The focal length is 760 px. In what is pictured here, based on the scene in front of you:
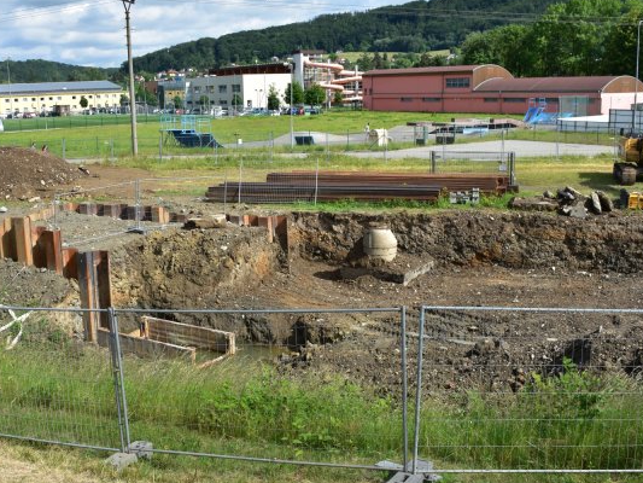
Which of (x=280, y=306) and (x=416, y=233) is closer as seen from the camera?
(x=280, y=306)

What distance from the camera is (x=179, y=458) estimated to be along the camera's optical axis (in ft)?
22.9

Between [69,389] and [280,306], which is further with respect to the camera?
[280,306]

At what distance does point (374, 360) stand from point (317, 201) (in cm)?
1129

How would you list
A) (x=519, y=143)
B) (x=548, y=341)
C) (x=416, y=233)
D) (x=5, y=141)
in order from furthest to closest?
(x=5, y=141) > (x=519, y=143) > (x=416, y=233) > (x=548, y=341)

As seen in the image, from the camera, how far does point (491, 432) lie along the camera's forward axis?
736cm

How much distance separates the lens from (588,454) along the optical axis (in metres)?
7.03

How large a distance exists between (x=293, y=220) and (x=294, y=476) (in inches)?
631

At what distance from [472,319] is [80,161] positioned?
28.0 m

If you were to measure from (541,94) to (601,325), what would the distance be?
6794 centimetres

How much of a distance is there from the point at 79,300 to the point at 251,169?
18366mm

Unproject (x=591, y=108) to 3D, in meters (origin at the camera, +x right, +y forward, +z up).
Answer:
(25.89, 74.73, 12.81)

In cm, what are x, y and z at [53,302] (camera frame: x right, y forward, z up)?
(-538, 1496, -123)

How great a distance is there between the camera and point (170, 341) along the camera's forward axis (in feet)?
50.7

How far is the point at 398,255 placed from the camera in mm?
20948

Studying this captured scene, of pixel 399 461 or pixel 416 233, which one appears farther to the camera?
pixel 416 233

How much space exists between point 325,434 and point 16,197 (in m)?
21.4

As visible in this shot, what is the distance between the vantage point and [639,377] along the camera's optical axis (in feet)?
31.2

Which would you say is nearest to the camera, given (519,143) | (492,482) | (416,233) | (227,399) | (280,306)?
(492,482)

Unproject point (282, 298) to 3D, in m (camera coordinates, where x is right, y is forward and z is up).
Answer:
(-0.97, 18.99, -1.43)

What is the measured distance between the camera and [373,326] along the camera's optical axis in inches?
648

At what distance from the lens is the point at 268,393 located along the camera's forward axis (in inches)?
312

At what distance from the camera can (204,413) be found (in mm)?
7870
